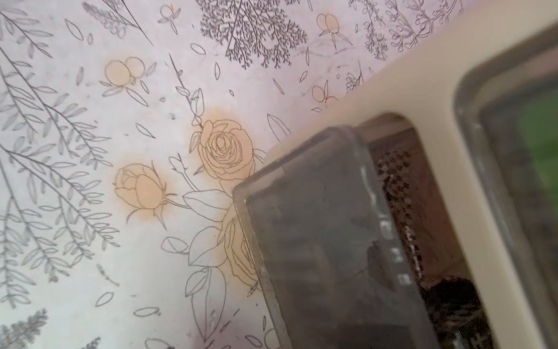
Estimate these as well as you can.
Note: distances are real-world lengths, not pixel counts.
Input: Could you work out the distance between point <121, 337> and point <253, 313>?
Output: Approximately 53mm.
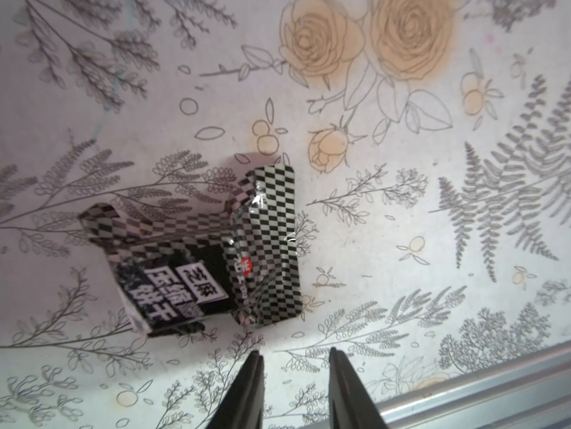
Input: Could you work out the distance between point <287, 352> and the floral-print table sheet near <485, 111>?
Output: Approximately 137mm.
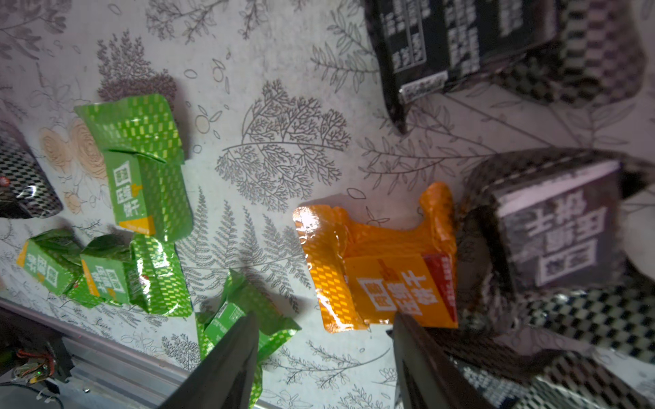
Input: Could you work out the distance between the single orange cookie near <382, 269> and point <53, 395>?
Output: Approximately 513mm.
